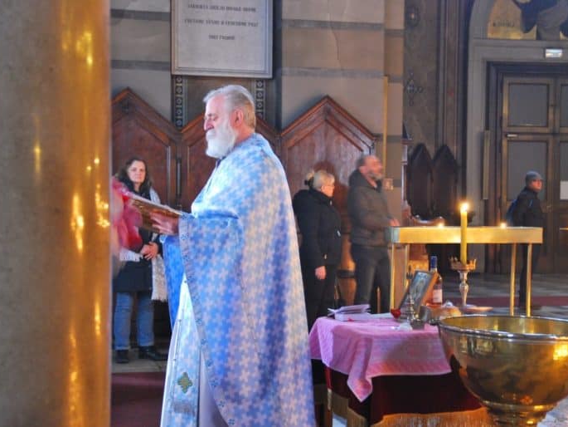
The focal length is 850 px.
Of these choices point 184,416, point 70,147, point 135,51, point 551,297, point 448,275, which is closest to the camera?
point 70,147

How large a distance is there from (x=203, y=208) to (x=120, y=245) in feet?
1.42

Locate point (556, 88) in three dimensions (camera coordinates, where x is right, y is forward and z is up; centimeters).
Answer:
(483, 1494, 221)

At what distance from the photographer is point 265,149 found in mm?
3411

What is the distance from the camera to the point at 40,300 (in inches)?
46.8

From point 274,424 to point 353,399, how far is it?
19.5 inches

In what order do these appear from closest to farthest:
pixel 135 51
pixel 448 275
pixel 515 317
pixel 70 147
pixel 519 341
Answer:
pixel 70 147 < pixel 519 341 < pixel 515 317 < pixel 135 51 < pixel 448 275

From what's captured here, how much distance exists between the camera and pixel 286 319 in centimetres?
330

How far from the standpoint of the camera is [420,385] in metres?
3.67

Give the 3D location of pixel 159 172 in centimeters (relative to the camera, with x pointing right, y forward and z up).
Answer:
(-113, 772, 37)

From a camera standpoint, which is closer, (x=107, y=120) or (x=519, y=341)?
(x=107, y=120)

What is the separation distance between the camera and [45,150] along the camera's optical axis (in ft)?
3.89

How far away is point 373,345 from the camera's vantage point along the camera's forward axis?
11.6ft

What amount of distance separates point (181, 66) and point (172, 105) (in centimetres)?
37

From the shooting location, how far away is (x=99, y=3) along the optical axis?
1.27 metres

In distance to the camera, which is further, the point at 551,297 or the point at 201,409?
the point at 551,297

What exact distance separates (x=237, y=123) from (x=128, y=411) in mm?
2376

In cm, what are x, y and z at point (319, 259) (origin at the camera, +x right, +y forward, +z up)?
(29, 687, -37)

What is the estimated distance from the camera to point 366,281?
7.30 m

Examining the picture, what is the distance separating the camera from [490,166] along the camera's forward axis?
14.7 meters

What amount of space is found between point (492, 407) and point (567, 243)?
312 centimetres

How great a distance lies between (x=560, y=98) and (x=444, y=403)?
12367mm
